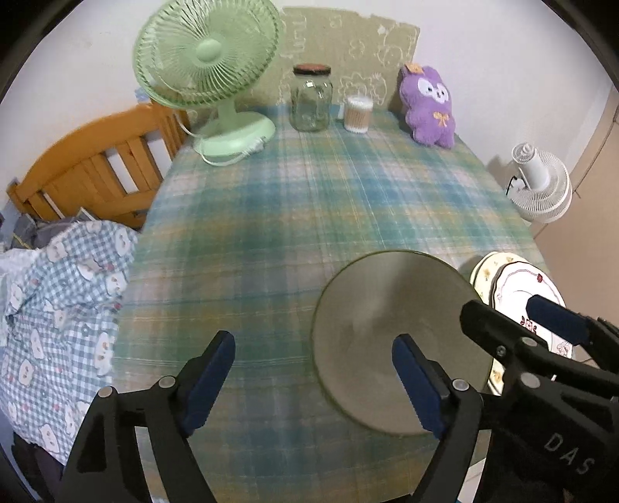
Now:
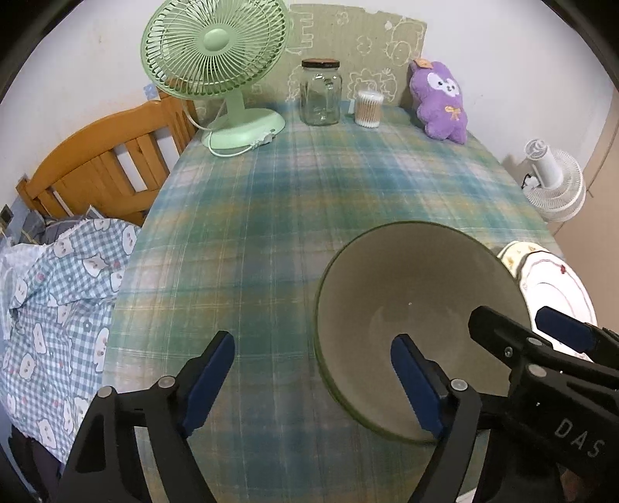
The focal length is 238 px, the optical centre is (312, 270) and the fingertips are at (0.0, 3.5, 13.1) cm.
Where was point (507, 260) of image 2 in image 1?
[483, 273]
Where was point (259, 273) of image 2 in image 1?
[256, 286]
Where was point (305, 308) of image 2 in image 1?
[299, 318]
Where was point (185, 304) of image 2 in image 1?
[187, 315]
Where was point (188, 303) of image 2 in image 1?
[190, 314]
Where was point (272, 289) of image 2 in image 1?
[269, 301]
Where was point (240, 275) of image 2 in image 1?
[238, 287]
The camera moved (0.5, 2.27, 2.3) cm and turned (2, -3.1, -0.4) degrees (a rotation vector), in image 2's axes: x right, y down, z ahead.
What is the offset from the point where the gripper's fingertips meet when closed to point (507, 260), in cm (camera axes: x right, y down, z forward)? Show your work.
In image 1: (483, 273)
Lens distortion: too large to triangulate
Depth by eye ≈ 19.2 cm
Right of the camera ≈ 21.0 cm
Down from the camera ≈ -1.0 cm
Offset = (right, down, depth) - fingertips = (21.0, -1.0, 19.2) - (0.0, 3.5, 13.1) = (21.0, -4.5, 6.1) cm
Would closing now pinch that exact spot? no
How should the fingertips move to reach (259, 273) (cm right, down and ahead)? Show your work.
In image 1: (256, 286)
Lens distortion: small
Without the rotation = (256, 286) rotated by (-2, 3.1, 0.4) degrees = (269, 294)
Shift in y = 294 - 273 = 21 px
Pixels from centre = 294 - 270 = 24 px
Depth = (focal length × move down - pixels from centre × move ahead) / shift = (238 × 2.27 - 24 × 2.3) / 21 = (540.26 - 55.2) / 21 = 485.06 / 21 = 23.1 cm
Right of the camera = (x - centre x) × depth / focal length = (259 - 312) × 23.1 / 238 = -5.1 cm
Down from the camera = (y - centre y) × depth / focal length = (273 - 270) × 23.1 / 238 = 0.3 cm
Offset = (right, down, depth) - fingertips = (-5.1, 0.3, 23.1) - (0.0, 3.5, 13.1) = (-5.1, -3.2, 10.0) cm
Would closing now pinch that exact spot? no
